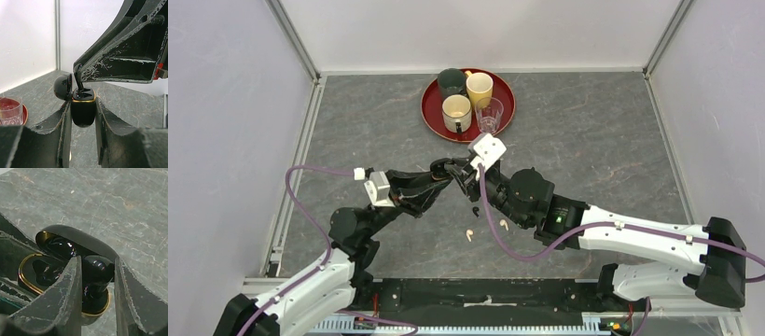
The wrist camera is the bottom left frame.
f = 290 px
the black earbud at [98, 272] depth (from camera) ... 14.4cm
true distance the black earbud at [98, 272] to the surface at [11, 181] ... 55.0cm
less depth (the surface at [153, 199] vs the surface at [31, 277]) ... the surface at [31, 277]
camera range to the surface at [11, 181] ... 63.9cm
